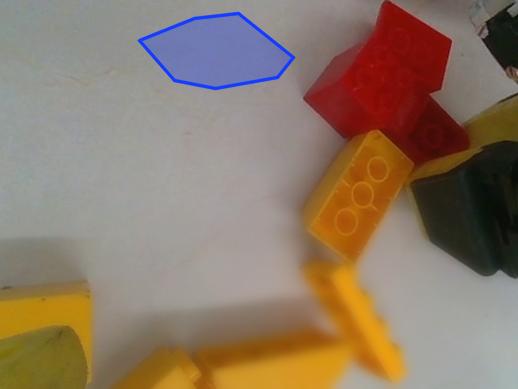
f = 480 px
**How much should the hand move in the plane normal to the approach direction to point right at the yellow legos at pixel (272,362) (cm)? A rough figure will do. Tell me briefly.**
2 centimetres left and 8 centimetres down, then it's aligned.

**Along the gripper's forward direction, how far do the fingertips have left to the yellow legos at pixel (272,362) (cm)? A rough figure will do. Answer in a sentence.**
That'd be 7 centimetres.

